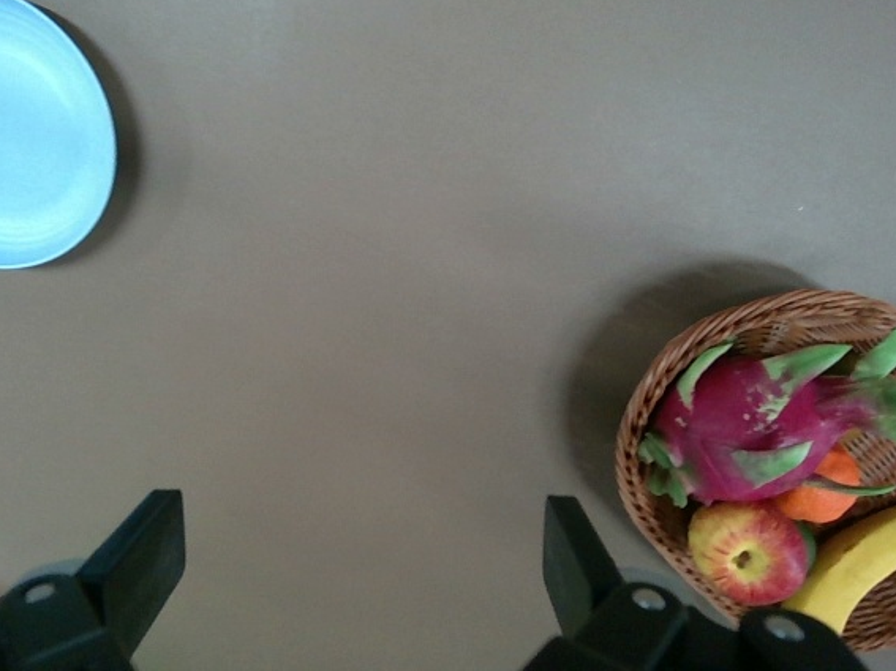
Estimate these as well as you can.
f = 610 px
Which of these two is closer to the gripper's fingertips: the dragon fruit near (x=743, y=430) or the basket near (x=820, y=311)?
the dragon fruit
Pick the one closer to the gripper's fingertips: the blue plate near (x=3, y=122) or the apple?
the apple
